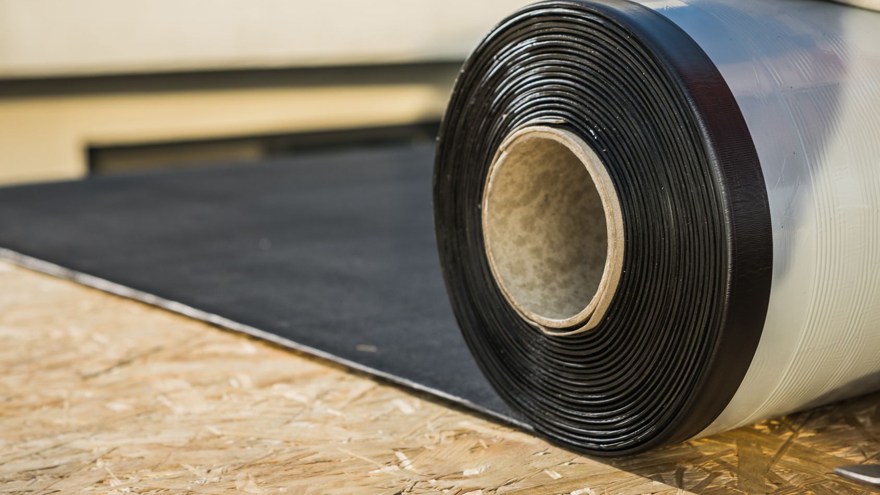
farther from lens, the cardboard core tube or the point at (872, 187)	the cardboard core tube
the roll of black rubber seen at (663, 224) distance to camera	24.3 inches
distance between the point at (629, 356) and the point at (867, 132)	5.2 inches
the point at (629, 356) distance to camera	25.1 inches
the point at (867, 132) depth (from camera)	24.4 inches
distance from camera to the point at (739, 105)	23.6 inches
